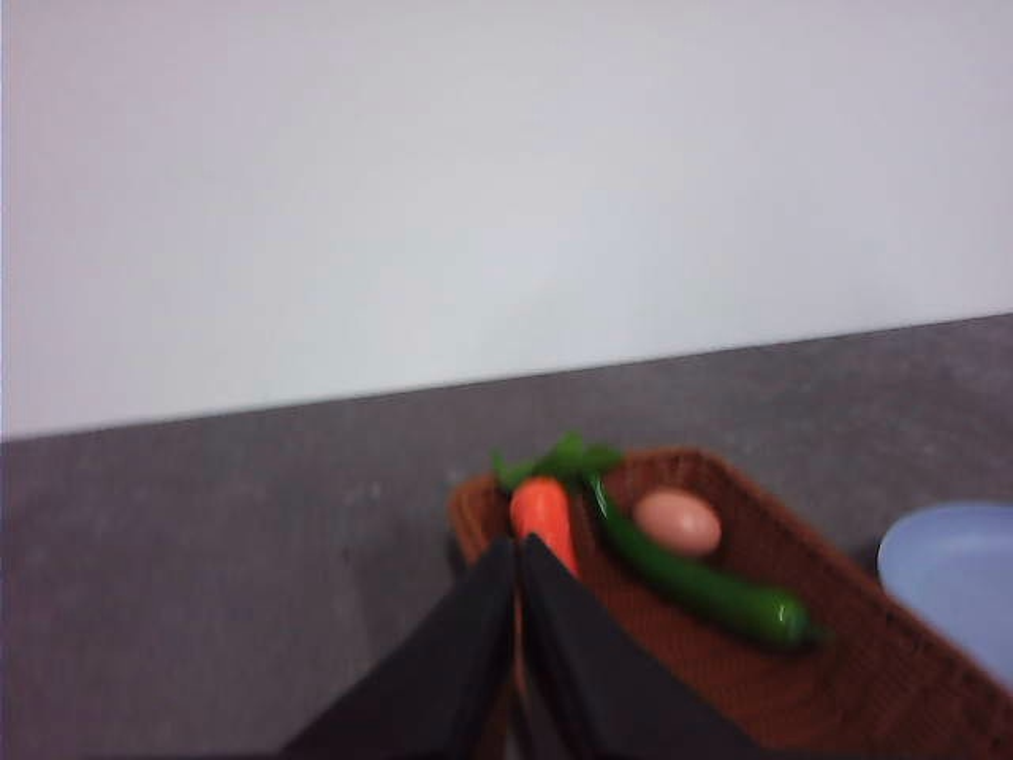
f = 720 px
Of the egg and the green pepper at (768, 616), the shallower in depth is the green pepper.
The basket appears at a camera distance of 35 cm.
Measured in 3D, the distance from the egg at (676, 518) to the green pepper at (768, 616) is 9 cm.
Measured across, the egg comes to 6 cm.
